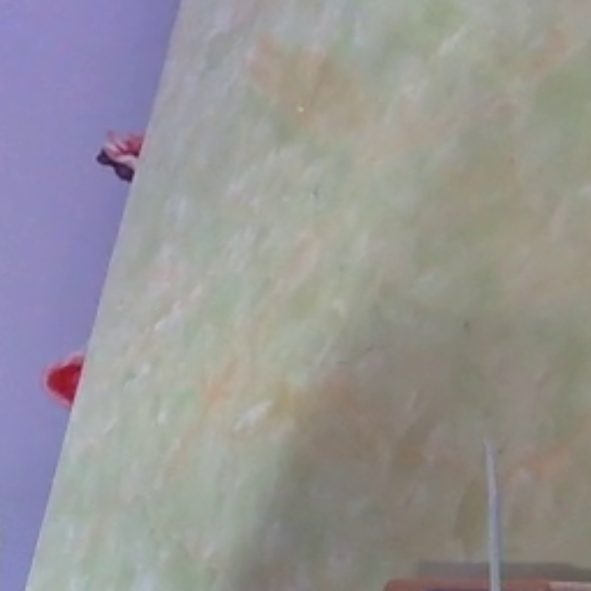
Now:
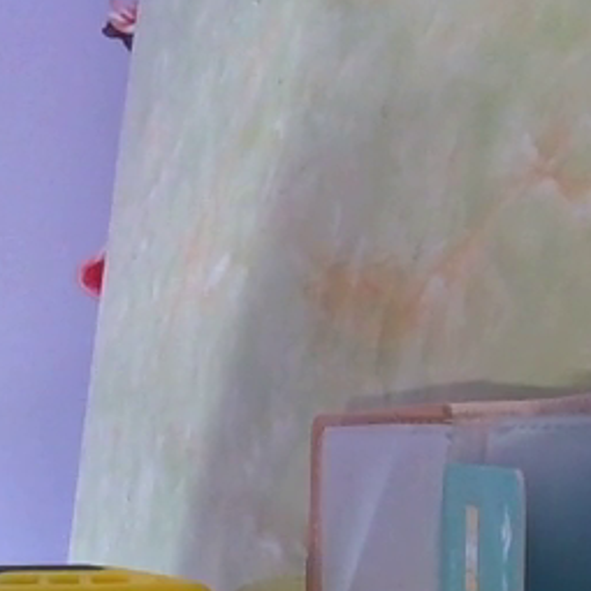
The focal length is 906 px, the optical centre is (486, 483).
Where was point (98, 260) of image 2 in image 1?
[67, 367]
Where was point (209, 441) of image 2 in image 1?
[239, 564]
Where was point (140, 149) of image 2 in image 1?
[140, 277]
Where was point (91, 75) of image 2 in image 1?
[80, 195]
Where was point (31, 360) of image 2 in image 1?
out of view
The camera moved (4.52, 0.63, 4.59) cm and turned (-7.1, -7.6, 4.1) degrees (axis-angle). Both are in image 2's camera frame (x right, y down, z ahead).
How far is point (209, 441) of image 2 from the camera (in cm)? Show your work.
Same point in image 1: (239, 564)
Lens distortion: small
Corrected for the turn = (239, 564) rotated by (7.1, 7.6, -4.1) degrees = (367, 463)
Parallax in x = 367 - 209 = 158 px
Pixels from centre = 367 - 486 = -119 px
Depth = (focal length * move right - pixels from centre * move ahead) / parallax = (906 * 4.52 - (-119) * 4.59) / 158 = (4095.12 - (-546.21)) / 158 = 4641.33 / 158 = 29.4 cm
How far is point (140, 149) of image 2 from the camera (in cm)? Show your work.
Same point in image 1: (140, 277)
Lens distortion: small
Corrected for the turn = (140, 277) rotated by (7.1, 7.6, -4.1) degrees = (245, 188)
Parallax in x = 245 - 140 = 105 px
Pixels from centre = 245 - 486 = -241 px
Depth = (focal length * move right - pixels from centre * move ahead) / parallax = (906 * 4.52 - (-241) * 4.59) / 105 = (4095.12 - (-1106.19)) / 105 = 5201.31 / 105 = 49.5 cm
